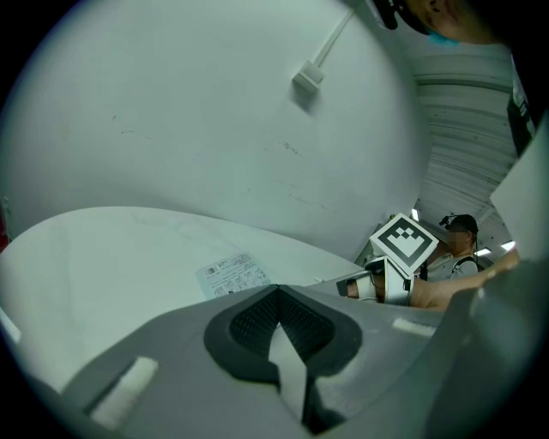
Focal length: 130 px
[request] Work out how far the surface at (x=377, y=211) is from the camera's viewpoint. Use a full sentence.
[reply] Along the camera's viewing axis, the surface at (x=377, y=211) is 80.5 cm out.
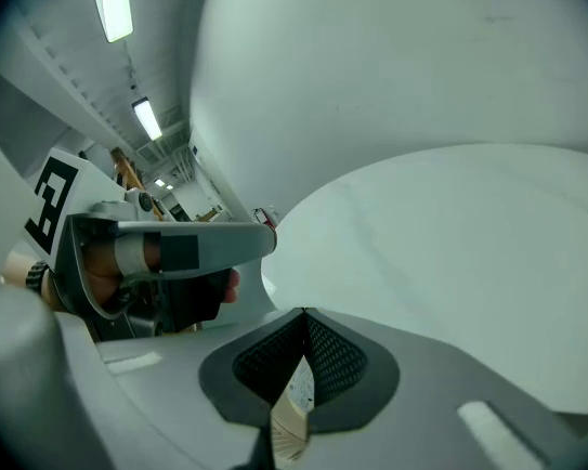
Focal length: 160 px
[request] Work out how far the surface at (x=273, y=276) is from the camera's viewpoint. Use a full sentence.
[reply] Along the camera's viewing axis, the surface at (x=273, y=276) is 25.6 cm out.
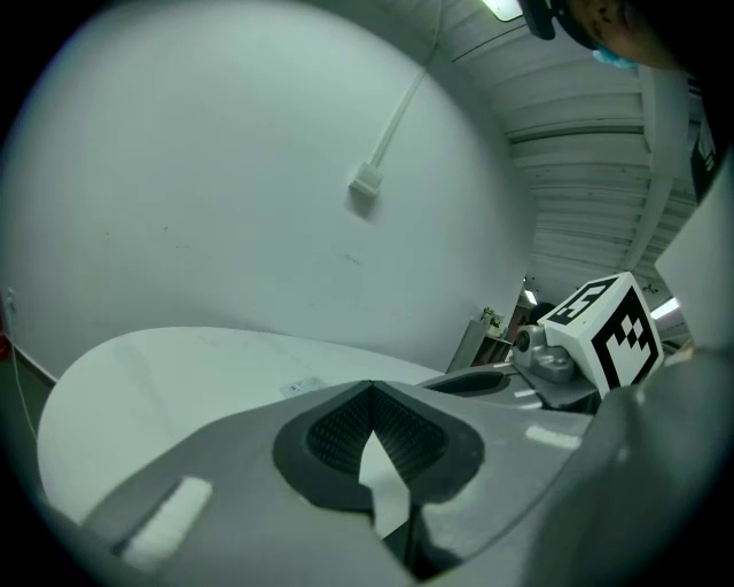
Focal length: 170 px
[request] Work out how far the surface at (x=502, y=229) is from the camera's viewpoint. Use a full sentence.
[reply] Along the camera's viewing axis, the surface at (x=502, y=229) is 104.7 cm out.
